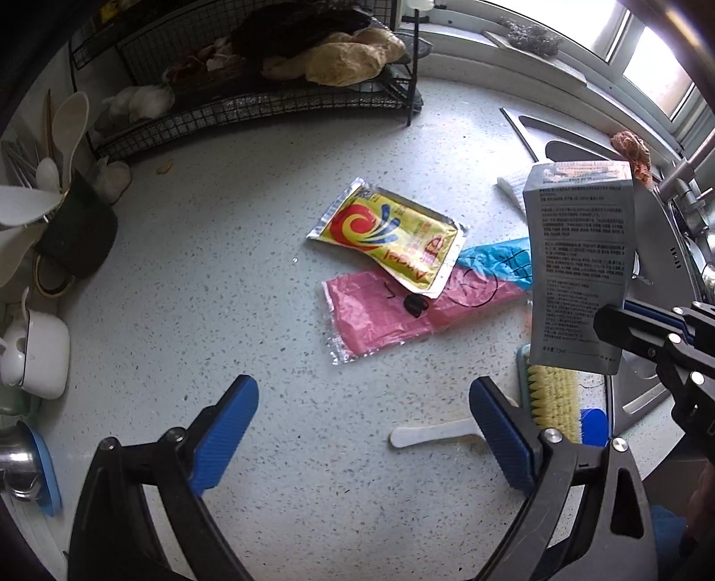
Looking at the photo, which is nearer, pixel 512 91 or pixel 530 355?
pixel 530 355

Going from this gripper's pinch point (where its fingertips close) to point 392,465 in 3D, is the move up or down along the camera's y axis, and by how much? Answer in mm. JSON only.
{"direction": "down", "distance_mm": 66}

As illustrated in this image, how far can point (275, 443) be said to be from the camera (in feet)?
0.479

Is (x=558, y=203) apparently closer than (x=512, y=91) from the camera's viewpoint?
Yes

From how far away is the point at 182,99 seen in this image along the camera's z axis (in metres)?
0.178

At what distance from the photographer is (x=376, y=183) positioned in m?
0.211

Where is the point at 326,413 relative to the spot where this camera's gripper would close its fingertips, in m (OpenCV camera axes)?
(-0.020, 0.034, 0.023)

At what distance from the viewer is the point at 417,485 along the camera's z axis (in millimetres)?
139

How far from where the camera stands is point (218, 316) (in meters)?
0.171

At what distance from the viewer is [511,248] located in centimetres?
17.4

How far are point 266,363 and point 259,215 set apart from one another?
0.114m

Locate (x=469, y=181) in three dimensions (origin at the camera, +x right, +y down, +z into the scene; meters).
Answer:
(0.098, -0.107, 0.217)

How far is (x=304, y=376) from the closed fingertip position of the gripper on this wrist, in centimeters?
4.8

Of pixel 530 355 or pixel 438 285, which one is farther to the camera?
pixel 438 285

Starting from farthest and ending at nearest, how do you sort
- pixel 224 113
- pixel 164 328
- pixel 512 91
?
pixel 512 91, pixel 224 113, pixel 164 328

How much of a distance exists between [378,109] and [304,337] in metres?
0.254

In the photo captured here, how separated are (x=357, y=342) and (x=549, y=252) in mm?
122

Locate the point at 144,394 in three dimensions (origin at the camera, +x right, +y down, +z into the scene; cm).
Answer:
(-16.4, 7.2, 14.9)

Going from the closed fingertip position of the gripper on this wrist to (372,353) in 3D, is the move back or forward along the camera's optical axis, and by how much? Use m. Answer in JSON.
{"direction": "forward", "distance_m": 0.036}

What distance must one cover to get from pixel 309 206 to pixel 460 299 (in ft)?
0.432

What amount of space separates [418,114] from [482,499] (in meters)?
0.361

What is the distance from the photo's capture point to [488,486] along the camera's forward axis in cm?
13.7

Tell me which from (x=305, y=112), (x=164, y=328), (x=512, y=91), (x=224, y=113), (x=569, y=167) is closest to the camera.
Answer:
(x=569, y=167)

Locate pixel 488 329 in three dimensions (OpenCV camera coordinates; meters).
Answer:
(0.087, 0.021, 0.173)

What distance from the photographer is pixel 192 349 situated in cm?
16.3

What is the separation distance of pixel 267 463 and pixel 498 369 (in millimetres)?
163

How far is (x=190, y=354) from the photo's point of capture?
0.162 metres
